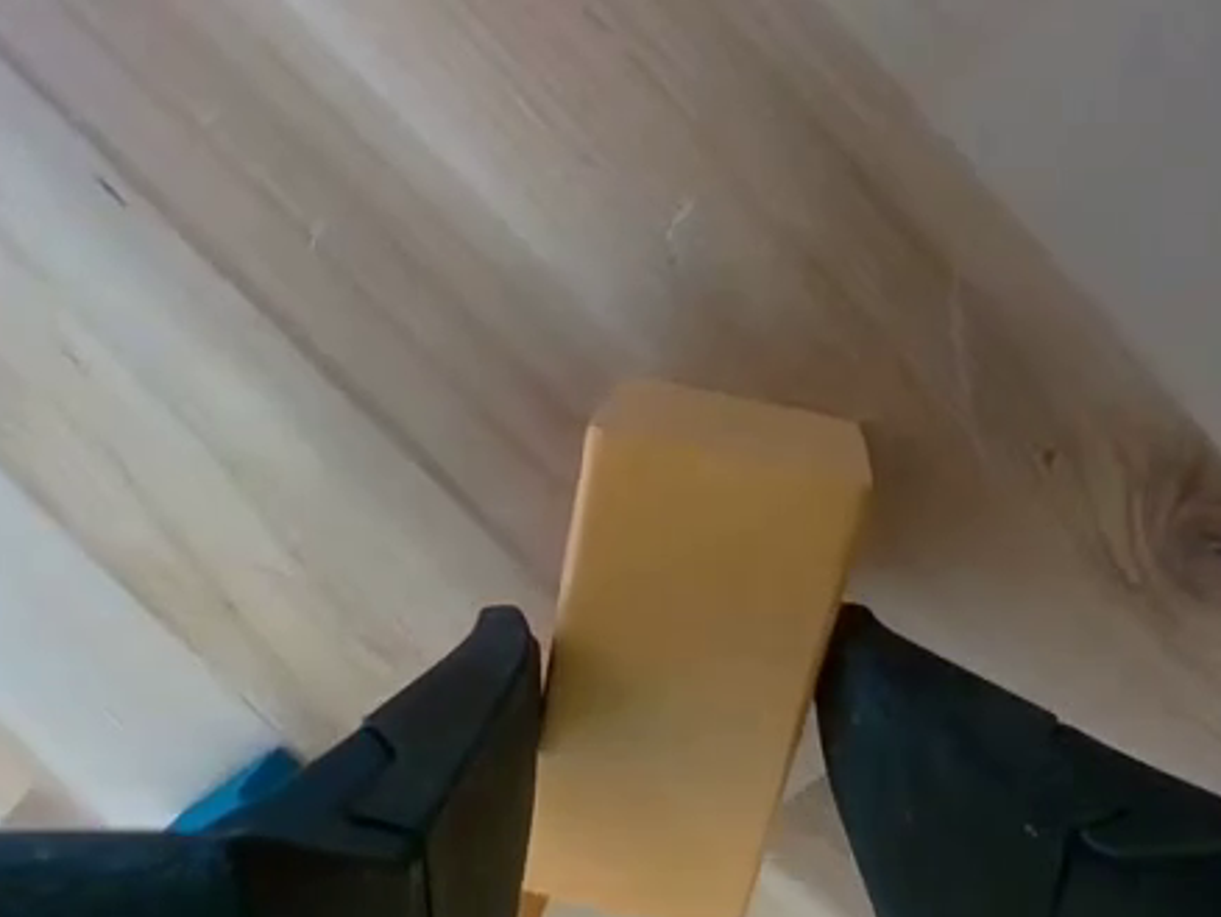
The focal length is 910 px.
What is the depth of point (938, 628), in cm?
11.9
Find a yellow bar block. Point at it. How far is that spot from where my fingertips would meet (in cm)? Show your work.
Where the fingertips would meet: pixel (674, 656), depth ≈ 11.0 cm
Yellow bar block: pixel (723, 494), depth ≈ 8.9 cm
Forward = object depth - fingertip depth = 8.9 - 11.0 = -2.1 cm
Right of the fingertips ≈ 0.3 cm
Down from the fingertips ≈ -1.9 cm
Total distance = √(forward² + right² + down²) = √((-2.1)² + 0.3² + (-1.9)²) = 2.8 cm
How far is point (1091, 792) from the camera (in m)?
0.063
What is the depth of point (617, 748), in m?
0.100
